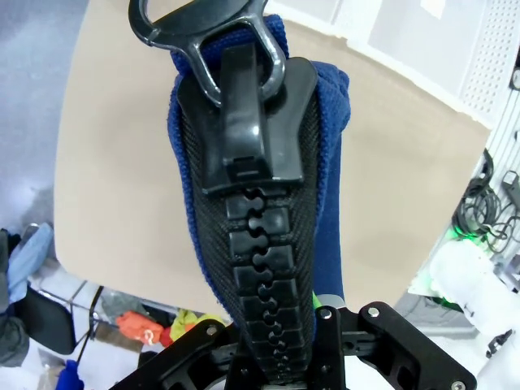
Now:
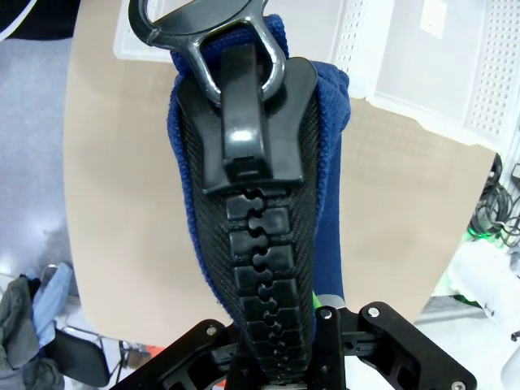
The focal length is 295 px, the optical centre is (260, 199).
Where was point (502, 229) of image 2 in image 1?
[489, 232]
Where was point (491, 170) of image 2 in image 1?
[482, 171]
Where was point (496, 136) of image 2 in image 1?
[487, 114]
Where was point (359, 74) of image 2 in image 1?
[356, 23]
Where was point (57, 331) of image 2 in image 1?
[29, 289]
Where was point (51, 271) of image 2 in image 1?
[32, 230]
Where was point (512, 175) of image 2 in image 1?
[503, 180]
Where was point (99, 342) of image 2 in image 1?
[69, 307]
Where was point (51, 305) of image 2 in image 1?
[27, 262]
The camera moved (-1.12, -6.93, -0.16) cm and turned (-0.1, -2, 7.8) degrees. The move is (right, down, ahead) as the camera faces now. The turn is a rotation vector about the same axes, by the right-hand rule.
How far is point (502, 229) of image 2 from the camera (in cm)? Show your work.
In image 1: (489, 232)
Lens distortion: too large to triangulate
Depth ≈ 53.8 cm
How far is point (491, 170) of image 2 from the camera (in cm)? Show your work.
In image 1: (482, 171)
Lens distortion: too large to triangulate
Depth ≈ 53.1 cm
